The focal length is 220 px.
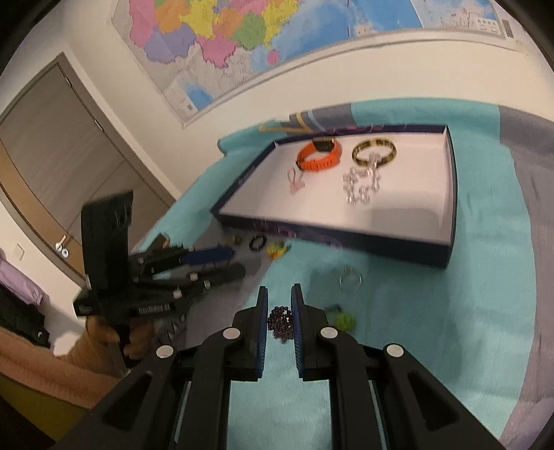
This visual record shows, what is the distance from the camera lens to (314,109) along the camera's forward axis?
37.1cm

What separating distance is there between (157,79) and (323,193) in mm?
723

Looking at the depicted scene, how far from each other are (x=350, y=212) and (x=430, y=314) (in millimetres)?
129

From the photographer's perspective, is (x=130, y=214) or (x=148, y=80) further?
(x=148, y=80)

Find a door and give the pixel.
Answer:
(55, 162)

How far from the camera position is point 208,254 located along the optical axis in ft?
0.772

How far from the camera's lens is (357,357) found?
5.9cm

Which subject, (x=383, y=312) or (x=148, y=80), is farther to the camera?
(x=148, y=80)

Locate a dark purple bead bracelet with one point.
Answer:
(281,321)

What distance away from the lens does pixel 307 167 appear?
294 millimetres

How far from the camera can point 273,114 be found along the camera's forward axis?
45.2cm

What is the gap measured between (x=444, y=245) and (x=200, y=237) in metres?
0.322

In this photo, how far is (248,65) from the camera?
1.205ft

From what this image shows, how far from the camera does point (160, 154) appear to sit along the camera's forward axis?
1.070 m

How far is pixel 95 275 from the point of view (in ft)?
0.411

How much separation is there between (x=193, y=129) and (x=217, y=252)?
636 millimetres

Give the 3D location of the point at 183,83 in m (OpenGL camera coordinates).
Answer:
(-0.279, 0.433, -0.505)

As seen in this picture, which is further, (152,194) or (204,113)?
(152,194)

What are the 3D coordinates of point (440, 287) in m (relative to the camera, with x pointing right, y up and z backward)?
(0.119, -0.043, -0.119)

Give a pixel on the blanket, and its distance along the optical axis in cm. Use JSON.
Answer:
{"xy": [452, 313], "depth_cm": 10.2}
